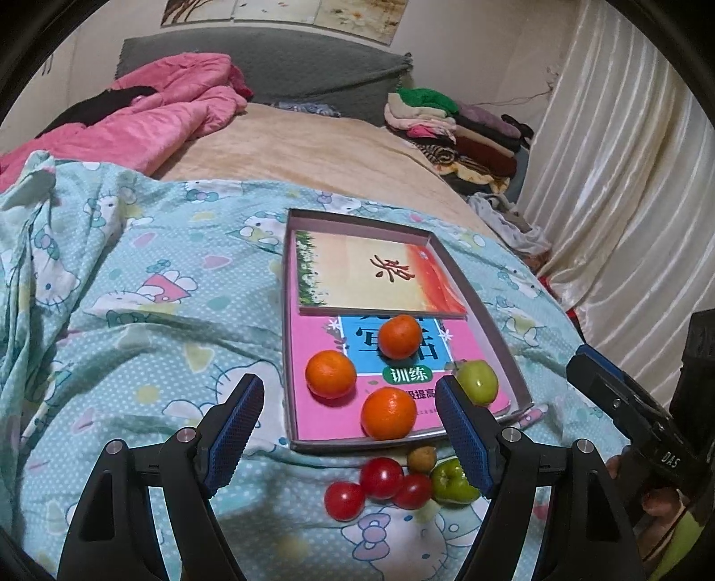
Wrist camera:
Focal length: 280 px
Checking: how far is the spot at <388, 402> from my camera right now, in centimeters? Answer: Roughly 17.8 cm from the viewpoint.
Is the gap between the camera and the spot at <293, 406> smaller than 10 cm? Answer: no
Which one is closer up, the spot at <483, 251> or the spot at <510, 142>? Answer: That would be the spot at <483, 251>.
